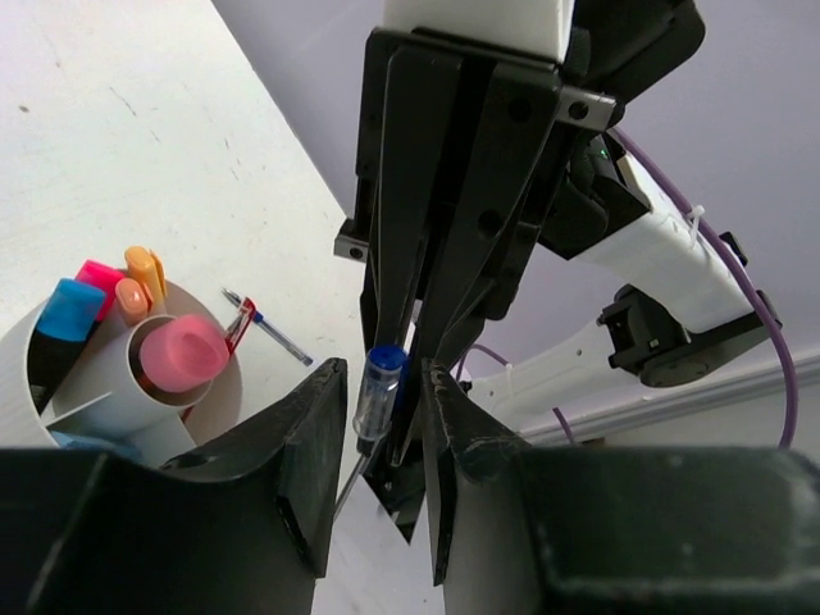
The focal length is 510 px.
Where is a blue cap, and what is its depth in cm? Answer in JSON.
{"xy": [72, 308], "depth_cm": 28.9}
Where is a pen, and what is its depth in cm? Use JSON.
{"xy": [291, 346], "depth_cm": 59.2}
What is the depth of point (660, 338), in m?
0.439
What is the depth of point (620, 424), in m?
0.842
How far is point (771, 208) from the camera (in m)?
0.674
